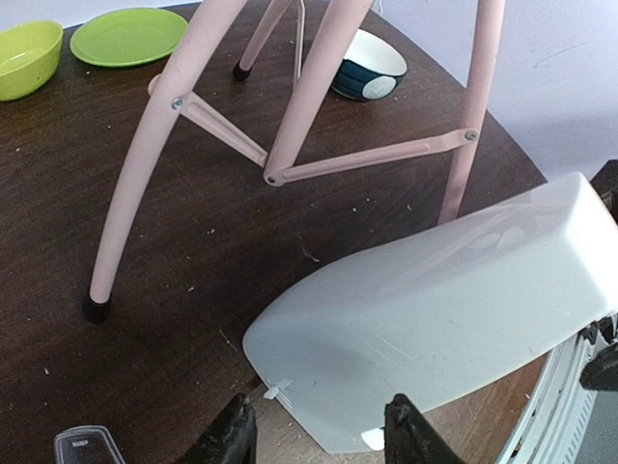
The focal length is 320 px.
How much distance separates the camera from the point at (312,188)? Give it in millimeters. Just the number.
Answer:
294
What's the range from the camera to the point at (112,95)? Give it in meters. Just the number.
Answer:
0.265
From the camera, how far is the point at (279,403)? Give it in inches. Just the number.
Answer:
7.8
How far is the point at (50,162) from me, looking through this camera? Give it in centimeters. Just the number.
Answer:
21.1
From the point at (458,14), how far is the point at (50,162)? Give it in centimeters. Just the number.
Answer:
75.7
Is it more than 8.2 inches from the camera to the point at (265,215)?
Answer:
yes
